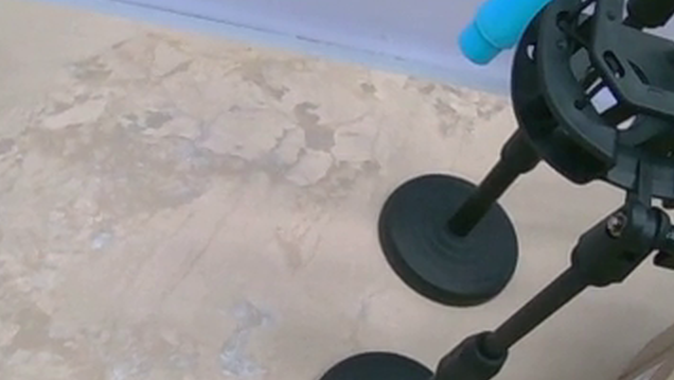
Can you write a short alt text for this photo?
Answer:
Black stands with round bases on a worn, peeling beige surface, with a bright blue object near the top.
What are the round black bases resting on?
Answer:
They are resting on a beige surface with a patchy, peeling finish.
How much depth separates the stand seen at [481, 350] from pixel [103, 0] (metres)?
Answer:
0.249 meters
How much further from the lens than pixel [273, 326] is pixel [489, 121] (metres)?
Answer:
0.176 meters
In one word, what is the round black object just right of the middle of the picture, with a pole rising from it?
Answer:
Base
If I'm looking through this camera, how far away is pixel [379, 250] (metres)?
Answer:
0.608 meters
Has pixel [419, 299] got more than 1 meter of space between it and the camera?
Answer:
nope
